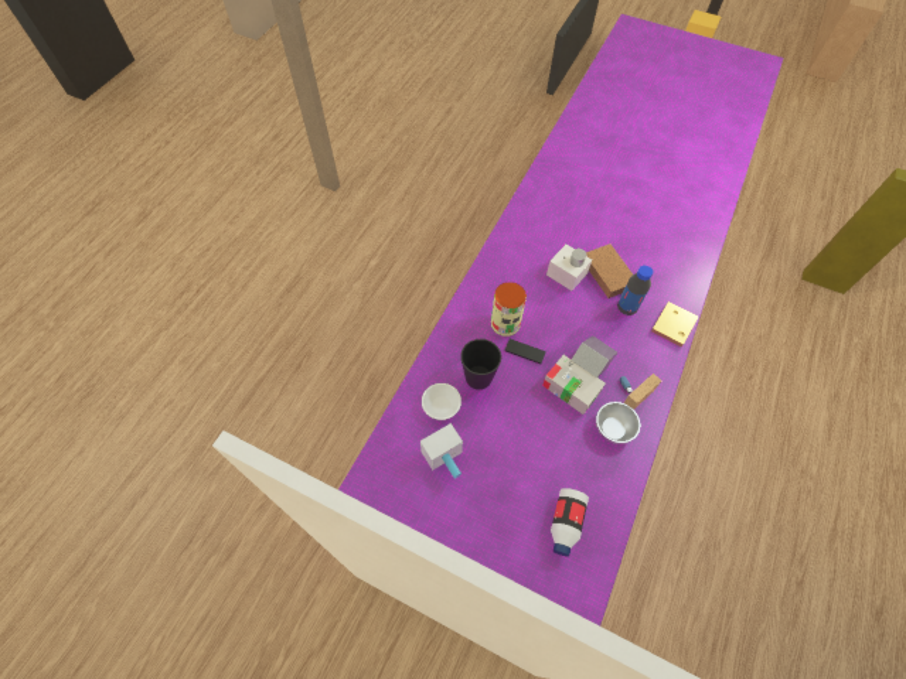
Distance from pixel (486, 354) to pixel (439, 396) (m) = 0.132
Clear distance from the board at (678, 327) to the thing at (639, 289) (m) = 0.048
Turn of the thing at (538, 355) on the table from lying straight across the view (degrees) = 23
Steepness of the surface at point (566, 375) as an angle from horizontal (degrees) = 0
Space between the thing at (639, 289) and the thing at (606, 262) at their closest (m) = 0.012
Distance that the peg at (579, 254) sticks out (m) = 0.027
